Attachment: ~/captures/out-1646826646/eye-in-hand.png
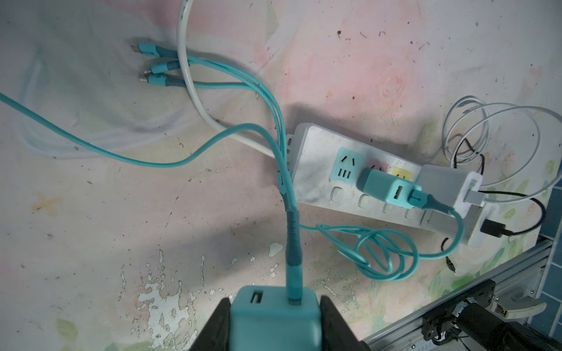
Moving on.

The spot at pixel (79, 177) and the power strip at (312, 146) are 214 mm apart.
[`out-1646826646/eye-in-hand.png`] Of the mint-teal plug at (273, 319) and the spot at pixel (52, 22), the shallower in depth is the mint-teal plug at (273, 319).
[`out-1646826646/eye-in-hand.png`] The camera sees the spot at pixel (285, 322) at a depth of 77 mm.
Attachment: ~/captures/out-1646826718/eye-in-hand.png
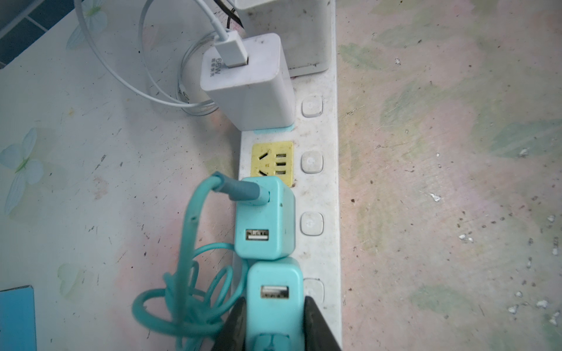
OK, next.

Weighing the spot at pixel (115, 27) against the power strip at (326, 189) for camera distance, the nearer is the power strip at (326, 189).
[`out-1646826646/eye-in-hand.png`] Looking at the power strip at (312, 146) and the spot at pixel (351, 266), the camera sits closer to the power strip at (312, 146).
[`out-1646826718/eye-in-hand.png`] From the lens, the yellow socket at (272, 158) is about 142 mm away.
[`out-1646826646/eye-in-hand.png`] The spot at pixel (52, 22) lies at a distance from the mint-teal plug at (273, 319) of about 237 mm.
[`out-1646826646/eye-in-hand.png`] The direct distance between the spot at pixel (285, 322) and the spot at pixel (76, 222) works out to 218 mm.
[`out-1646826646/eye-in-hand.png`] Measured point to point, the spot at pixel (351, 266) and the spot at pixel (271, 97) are 260 mm apart.
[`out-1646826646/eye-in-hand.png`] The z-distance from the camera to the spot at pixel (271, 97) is 198 mm.
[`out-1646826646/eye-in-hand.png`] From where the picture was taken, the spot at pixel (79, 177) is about 174 mm away.
